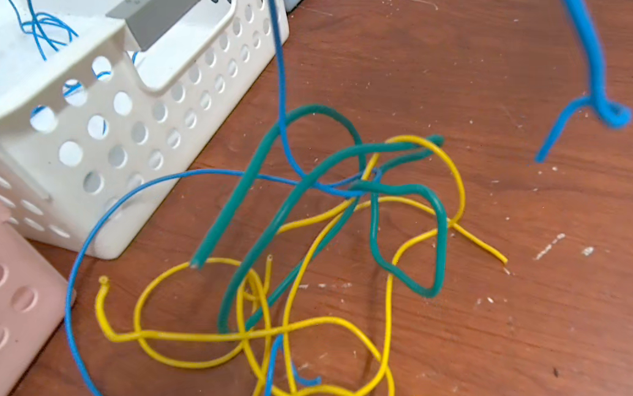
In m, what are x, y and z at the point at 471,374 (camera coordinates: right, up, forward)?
(0.055, -0.059, 0.138)

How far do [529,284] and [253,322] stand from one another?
112mm

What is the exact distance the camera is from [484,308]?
0.498 feet

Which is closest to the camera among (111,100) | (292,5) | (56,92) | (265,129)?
(56,92)

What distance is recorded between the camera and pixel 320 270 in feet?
0.585

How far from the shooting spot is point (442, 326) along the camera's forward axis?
0.151 m

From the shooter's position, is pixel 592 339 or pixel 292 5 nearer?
pixel 592 339

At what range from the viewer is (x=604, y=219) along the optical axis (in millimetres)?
163

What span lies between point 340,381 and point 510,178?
11.8 cm

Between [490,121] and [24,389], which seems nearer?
[24,389]

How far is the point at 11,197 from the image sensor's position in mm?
175

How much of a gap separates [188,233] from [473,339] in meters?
0.137

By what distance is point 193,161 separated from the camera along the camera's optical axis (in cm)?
23.5

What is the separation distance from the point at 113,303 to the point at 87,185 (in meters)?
0.048

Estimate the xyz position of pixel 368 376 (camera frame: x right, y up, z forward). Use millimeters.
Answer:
(19, -60, 146)

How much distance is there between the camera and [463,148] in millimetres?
206

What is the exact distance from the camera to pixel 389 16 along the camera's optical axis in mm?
302

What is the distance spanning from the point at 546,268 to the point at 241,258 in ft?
0.432

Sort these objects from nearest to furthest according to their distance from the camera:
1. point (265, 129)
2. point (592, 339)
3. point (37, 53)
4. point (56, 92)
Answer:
1. point (592, 339)
2. point (56, 92)
3. point (265, 129)
4. point (37, 53)

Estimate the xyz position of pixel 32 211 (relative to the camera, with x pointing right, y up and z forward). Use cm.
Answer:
(-10.7, -0.5, 18.0)

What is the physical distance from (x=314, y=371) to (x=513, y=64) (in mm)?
205

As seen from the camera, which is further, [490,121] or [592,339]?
[490,121]

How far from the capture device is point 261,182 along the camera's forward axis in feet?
0.718
